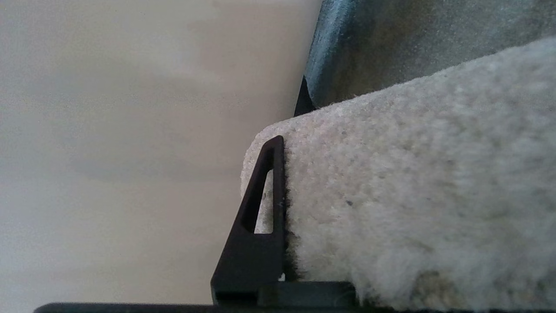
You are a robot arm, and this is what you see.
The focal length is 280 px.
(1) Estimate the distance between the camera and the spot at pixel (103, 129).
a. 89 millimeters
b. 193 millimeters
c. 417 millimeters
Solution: b. 193 millimeters
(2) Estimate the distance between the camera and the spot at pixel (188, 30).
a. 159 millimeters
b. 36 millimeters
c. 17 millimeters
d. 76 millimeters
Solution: a. 159 millimeters
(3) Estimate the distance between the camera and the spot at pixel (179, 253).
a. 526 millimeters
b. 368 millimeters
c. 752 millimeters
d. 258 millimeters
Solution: b. 368 millimeters
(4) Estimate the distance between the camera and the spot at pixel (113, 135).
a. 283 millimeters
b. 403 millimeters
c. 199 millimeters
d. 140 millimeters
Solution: c. 199 millimeters
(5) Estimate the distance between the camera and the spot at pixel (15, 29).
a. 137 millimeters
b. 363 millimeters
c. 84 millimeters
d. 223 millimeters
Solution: a. 137 millimeters
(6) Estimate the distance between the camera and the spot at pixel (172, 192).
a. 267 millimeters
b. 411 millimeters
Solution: a. 267 millimeters
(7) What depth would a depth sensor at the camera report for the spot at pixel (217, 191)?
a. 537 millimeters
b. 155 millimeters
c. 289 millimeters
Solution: c. 289 millimeters
